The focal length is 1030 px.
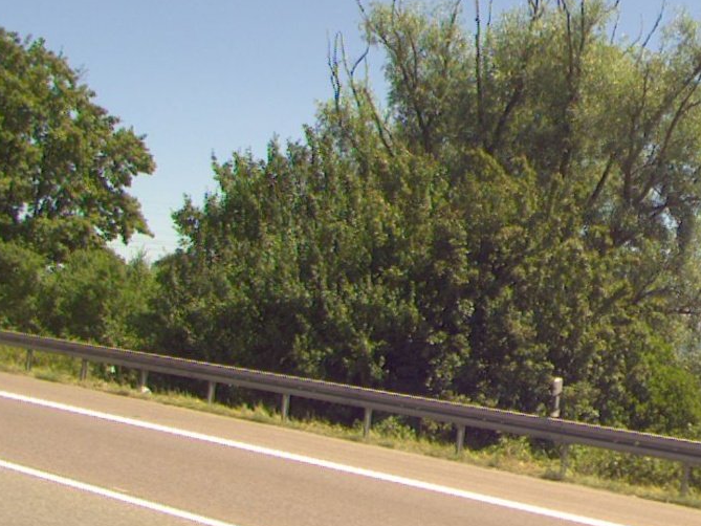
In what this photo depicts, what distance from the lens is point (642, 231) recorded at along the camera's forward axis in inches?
986

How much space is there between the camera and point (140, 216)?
134 ft

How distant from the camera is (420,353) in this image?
795 inches

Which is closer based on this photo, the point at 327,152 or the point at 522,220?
the point at 522,220

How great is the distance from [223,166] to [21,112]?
42.5 feet

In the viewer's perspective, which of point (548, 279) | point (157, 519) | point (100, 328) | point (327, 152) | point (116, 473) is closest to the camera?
point (157, 519)

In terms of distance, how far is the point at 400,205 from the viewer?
22864 mm

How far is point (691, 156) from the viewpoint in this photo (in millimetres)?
25286

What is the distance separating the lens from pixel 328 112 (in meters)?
31.8

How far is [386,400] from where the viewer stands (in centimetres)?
1698

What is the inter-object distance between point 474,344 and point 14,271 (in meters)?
16.9

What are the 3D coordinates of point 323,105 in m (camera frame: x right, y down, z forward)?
(-0.64, -4.40, 31.75)

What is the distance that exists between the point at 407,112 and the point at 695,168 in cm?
787

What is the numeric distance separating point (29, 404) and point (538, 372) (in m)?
8.38

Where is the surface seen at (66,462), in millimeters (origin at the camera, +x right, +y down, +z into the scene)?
(-2737, 1933, 11079)

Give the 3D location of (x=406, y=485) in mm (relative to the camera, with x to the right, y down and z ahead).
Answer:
(624, 2451, 11887)

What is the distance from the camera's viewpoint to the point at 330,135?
86.2 feet

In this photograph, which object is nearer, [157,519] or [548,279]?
[157,519]

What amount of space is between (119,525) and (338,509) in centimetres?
226

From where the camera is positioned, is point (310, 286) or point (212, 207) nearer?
point (310, 286)

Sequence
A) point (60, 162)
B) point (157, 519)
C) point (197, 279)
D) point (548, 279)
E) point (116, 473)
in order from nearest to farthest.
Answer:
point (157, 519) → point (116, 473) → point (548, 279) → point (197, 279) → point (60, 162)

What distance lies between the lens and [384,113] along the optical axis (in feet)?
108

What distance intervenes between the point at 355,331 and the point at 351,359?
2.38ft
